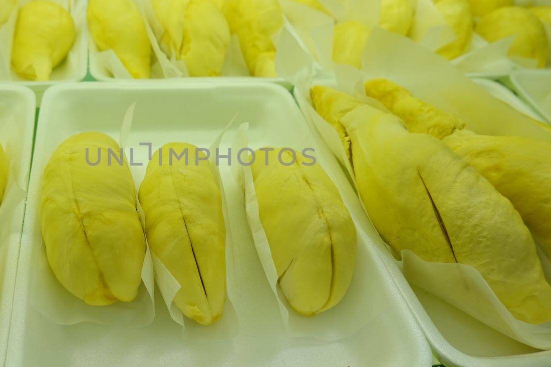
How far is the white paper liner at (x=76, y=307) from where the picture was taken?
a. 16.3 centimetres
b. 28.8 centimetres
b. 28.8 centimetres
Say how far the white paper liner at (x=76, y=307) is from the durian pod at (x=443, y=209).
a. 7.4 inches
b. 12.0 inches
a. 7.4 inches
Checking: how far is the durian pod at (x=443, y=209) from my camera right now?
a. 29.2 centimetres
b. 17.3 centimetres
a. 29.2 centimetres
